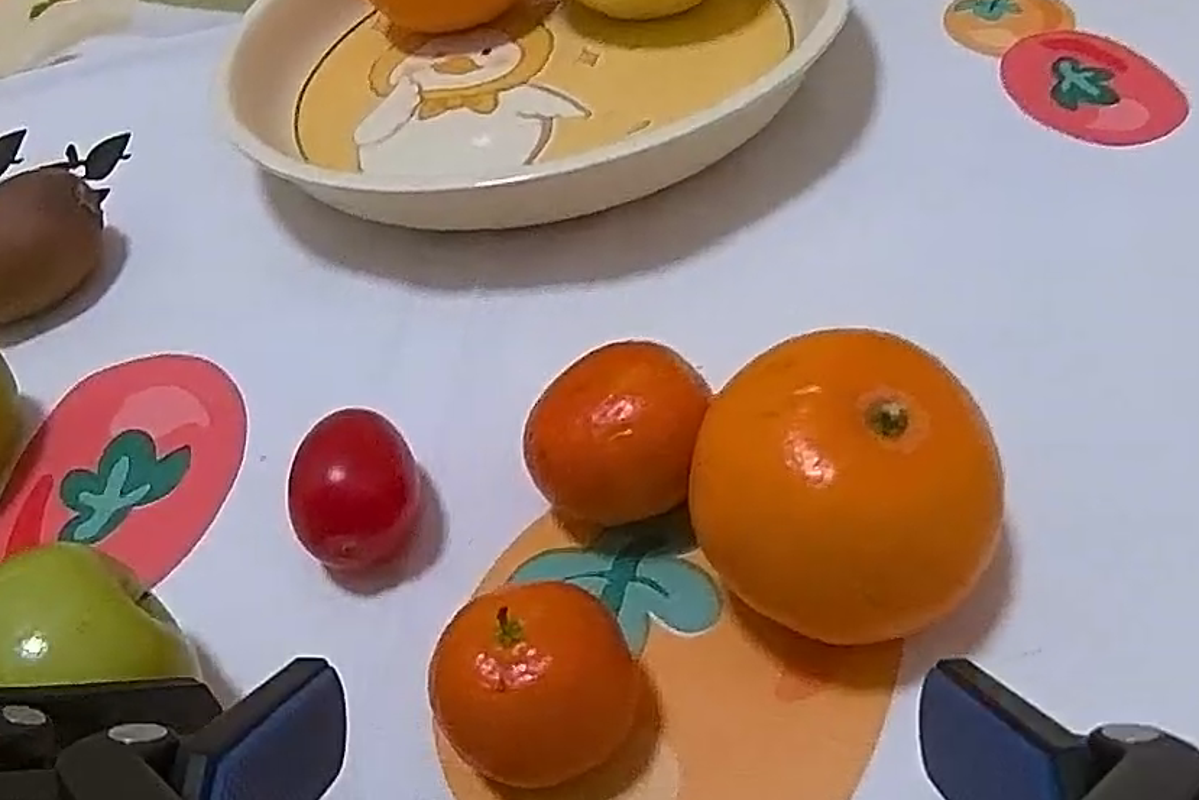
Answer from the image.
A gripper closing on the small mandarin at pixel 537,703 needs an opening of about 0.04 metres.
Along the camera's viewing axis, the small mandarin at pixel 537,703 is 0.18 metres out.
